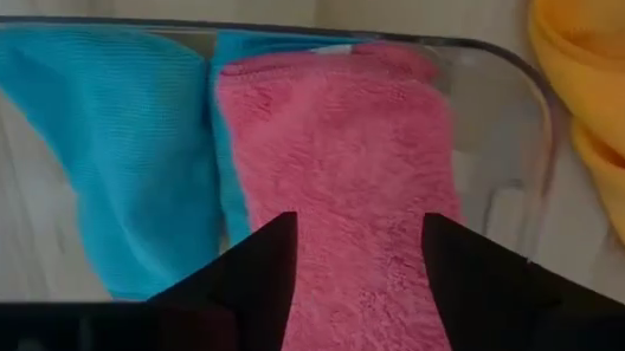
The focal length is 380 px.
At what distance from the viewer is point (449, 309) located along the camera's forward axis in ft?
0.296

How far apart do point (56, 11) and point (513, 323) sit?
25.7 cm

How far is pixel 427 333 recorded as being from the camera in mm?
139

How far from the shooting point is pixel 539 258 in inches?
8.89

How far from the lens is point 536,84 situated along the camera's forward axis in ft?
0.612

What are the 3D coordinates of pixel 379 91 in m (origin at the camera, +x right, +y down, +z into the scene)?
(0.024, -0.030, 0.134)

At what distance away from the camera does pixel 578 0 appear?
0.515 ft

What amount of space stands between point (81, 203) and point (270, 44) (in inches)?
5.25

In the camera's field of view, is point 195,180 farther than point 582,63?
Yes

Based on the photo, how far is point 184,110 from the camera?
0.579 feet

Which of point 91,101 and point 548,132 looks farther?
point 548,132

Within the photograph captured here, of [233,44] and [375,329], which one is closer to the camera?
[375,329]

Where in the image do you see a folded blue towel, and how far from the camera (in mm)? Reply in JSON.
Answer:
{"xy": [107, 129], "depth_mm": 178}

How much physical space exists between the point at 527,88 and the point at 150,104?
0.182m

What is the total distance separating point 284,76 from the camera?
0.478 feet

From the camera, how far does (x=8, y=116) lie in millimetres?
246

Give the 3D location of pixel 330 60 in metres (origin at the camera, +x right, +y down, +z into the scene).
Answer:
(0.007, -0.043, 0.141)

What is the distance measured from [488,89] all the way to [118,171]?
187mm

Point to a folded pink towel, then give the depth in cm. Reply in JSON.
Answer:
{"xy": [348, 176], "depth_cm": 13.9}
